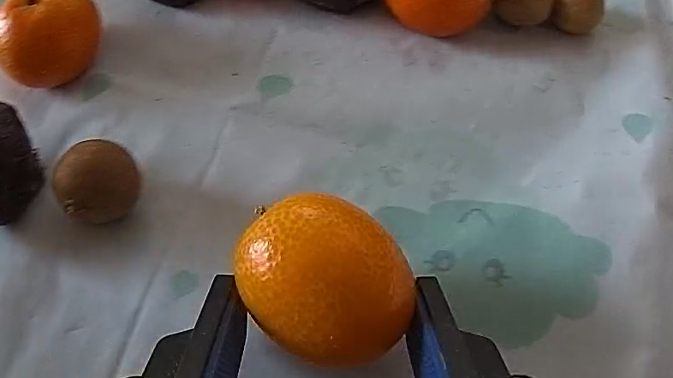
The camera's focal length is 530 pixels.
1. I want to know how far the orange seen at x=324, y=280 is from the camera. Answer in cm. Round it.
10
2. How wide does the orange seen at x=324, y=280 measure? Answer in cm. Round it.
4
